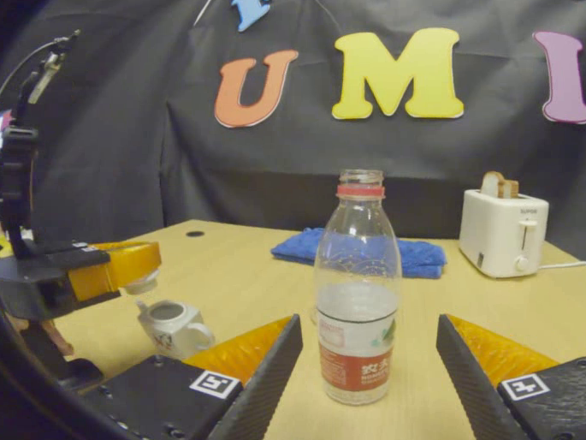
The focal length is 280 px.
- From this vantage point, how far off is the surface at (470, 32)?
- Roughly 467mm.
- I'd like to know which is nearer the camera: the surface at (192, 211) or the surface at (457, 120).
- It looks like the surface at (457, 120) is nearer.
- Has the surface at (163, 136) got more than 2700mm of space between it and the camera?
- no
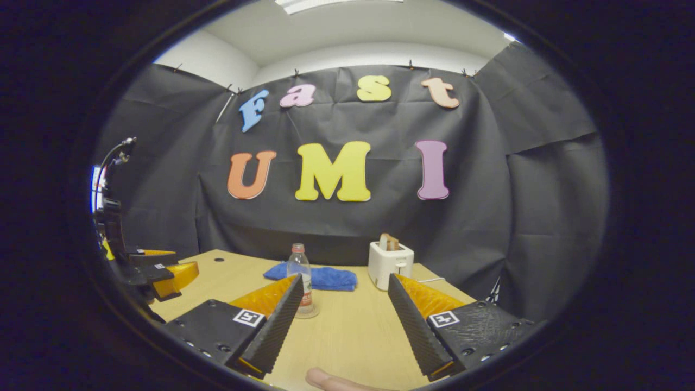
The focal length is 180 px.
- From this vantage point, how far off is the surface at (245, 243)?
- Roughly 883mm.
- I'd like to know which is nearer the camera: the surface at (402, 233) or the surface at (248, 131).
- It looks like the surface at (402, 233) is nearer.
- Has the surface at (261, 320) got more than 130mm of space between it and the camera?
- no
